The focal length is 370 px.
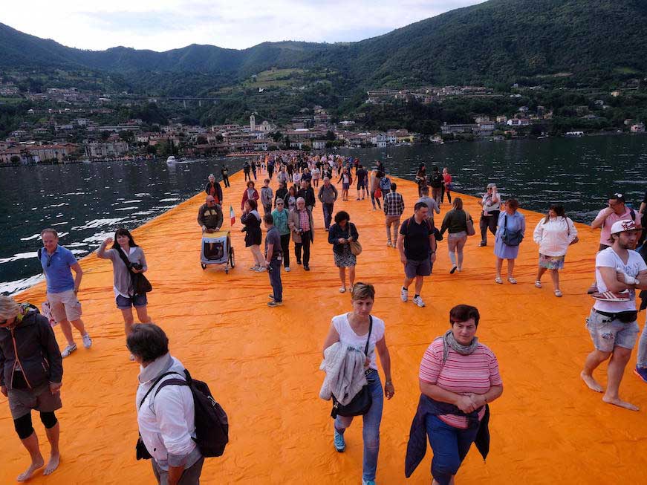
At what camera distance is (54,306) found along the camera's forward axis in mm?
4510

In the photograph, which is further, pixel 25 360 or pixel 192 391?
pixel 25 360

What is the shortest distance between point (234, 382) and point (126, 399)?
3.79ft

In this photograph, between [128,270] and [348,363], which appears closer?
[348,363]

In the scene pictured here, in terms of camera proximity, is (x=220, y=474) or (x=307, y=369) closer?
(x=220, y=474)

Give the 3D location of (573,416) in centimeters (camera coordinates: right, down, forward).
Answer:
(230, 161, 352)

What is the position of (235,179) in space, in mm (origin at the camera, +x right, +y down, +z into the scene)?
(-7308, -5243, 30552)

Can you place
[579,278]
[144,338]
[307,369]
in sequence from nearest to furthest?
[144,338] → [307,369] → [579,278]

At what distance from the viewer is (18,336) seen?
268 cm

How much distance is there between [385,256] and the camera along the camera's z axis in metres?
8.53

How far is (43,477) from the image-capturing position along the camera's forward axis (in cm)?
302

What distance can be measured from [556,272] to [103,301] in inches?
303

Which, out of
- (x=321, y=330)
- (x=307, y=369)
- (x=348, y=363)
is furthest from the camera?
(x=321, y=330)

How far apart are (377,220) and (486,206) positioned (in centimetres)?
378

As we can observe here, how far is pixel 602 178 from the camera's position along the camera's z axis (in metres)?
30.4

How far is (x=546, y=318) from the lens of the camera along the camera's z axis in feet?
17.6

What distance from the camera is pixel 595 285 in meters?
3.59

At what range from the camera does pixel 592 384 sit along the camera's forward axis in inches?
152

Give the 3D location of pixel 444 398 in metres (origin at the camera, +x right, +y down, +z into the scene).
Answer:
(0.71, 0.92, 2.23)

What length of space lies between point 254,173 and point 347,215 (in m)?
25.4

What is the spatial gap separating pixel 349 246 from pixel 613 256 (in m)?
3.37

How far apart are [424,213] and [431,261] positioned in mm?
915

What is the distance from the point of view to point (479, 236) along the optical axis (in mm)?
9976
